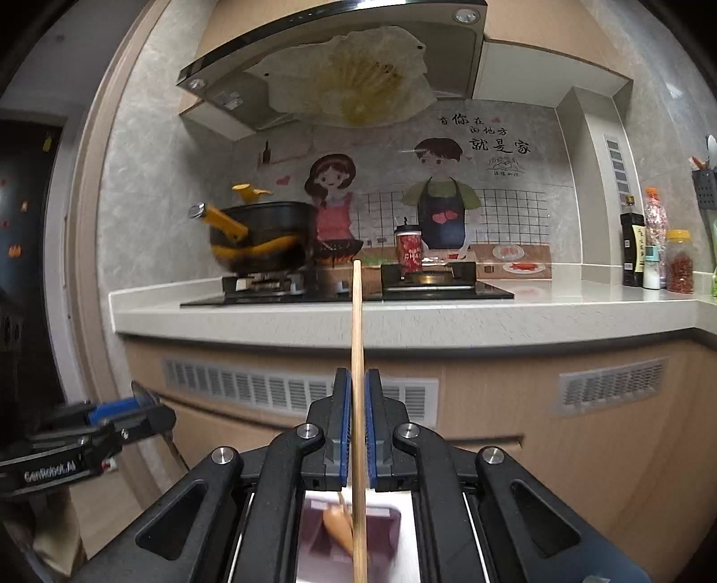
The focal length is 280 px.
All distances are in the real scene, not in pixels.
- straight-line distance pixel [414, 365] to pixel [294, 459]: 33.1 cm
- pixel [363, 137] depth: 87.9 cm
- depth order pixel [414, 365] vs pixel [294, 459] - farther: pixel [414, 365]
